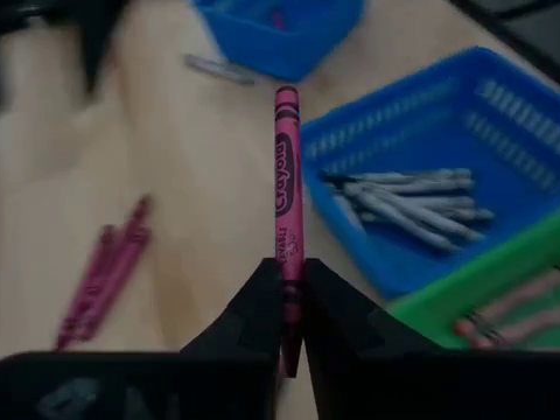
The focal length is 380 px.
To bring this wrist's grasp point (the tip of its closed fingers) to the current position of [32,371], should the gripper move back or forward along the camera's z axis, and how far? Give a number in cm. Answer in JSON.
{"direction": "back", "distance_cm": 7.7}

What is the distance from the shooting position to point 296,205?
112mm

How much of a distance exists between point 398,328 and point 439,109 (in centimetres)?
24.0

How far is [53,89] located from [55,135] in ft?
0.242

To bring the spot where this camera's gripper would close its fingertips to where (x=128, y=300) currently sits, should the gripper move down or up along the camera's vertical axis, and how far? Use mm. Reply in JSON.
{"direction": "down", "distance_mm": 38}

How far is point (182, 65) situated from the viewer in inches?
14.54

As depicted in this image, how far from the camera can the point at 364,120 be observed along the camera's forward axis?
9.68 inches

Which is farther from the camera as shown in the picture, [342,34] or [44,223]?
[342,34]

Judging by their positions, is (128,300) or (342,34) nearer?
(128,300)

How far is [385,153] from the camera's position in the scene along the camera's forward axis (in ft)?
0.898

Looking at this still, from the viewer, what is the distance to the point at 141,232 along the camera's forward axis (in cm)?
25.8

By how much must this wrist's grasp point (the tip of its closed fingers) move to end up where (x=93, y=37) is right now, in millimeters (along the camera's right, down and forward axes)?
(-69, -80, 19)

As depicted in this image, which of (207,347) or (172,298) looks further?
(172,298)

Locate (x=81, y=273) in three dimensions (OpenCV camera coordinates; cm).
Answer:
(-13.7, 4.4, 25.0)

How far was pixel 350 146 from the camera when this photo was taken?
0.834 feet

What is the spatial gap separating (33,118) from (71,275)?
0.191 metres

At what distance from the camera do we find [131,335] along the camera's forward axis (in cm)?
22.3

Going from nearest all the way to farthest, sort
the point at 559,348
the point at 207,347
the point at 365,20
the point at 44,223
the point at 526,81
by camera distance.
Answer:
1. the point at 207,347
2. the point at 559,348
3. the point at 526,81
4. the point at 44,223
5. the point at 365,20

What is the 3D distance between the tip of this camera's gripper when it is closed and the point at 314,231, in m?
0.144

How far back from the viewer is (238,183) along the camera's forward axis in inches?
11.05

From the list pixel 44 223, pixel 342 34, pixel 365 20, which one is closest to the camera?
pixel 44 223

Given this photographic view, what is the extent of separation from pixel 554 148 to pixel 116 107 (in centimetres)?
34.0

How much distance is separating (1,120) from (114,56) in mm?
129

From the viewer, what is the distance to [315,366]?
0.085 metres

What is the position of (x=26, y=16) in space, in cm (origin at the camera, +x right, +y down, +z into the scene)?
(-30.4, -23.2, 43.2)

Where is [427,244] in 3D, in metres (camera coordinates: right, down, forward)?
(0.090, 0.021, 0.238)

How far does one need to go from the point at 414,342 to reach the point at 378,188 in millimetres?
188
